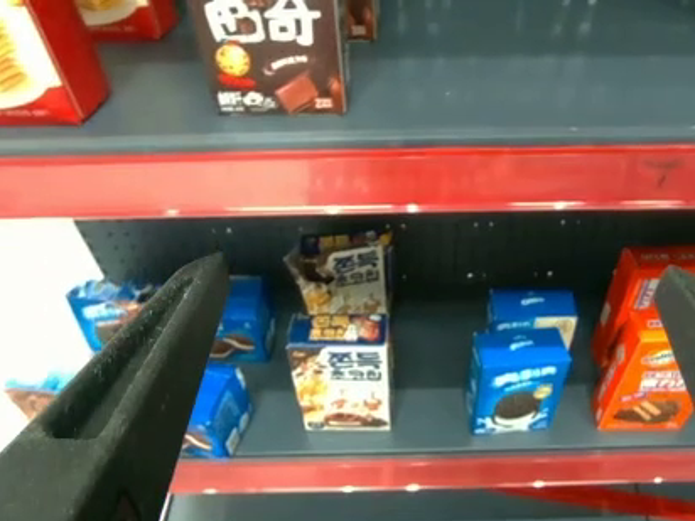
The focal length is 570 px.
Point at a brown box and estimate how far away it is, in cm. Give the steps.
Position in the image: (272, 44)
Edges: (203, 57), (344, 57)
Size in pixels = 344 - 203 = 141 px
True size: about 8.9 cm
Depth = focal length * true size / size in pixels = 570 * 8.9 / 141 = 36.0 cm
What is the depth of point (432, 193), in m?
0.361
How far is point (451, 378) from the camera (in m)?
0.740
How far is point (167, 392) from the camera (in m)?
0.098
